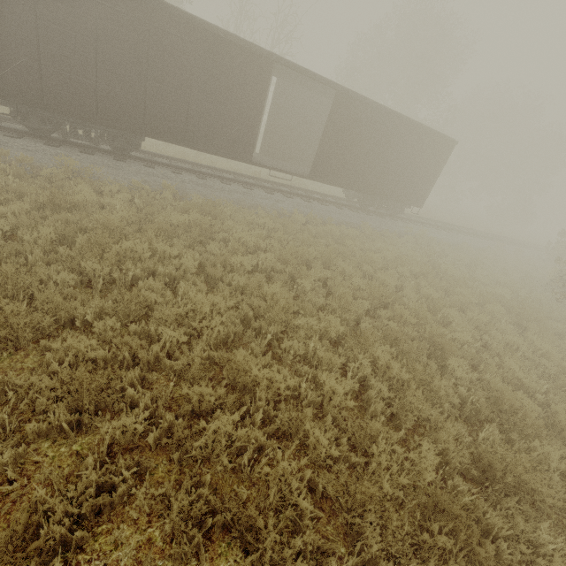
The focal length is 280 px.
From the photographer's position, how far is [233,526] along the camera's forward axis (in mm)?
2693

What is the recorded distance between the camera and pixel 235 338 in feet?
16.4

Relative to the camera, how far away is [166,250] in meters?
6.34

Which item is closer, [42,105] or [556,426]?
[556,426]

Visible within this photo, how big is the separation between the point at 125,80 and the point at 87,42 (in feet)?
3.73

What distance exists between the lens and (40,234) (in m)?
5.36

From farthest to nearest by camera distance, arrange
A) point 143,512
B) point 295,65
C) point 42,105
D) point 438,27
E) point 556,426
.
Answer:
point 438,27
point 295,65
point 42,105
point 556,426
point 143,512

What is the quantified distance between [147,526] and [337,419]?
261cm

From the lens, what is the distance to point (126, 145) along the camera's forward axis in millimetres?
10203

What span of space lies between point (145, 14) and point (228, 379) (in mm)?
10500

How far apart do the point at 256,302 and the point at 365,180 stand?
36.4 feet

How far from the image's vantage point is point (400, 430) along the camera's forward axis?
14.9 ft

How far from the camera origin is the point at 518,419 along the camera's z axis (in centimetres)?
483

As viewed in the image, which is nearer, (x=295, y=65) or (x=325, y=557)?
(x=325, y=557)

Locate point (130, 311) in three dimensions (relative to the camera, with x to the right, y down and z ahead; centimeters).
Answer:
(-251, 47, 466)

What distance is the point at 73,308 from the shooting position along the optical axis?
14.2ft

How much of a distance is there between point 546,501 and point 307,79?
50.2ft

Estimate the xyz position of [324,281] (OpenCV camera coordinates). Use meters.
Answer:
(1.21, -0.04, 8.30)

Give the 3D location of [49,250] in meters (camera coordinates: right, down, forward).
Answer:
(-4.60, -0.63, 5.56)

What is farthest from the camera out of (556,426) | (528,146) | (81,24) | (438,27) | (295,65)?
(528,146)

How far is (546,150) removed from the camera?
1248 inches

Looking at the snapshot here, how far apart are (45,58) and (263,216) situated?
7478 millimetres

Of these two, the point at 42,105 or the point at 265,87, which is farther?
the point at 265,87
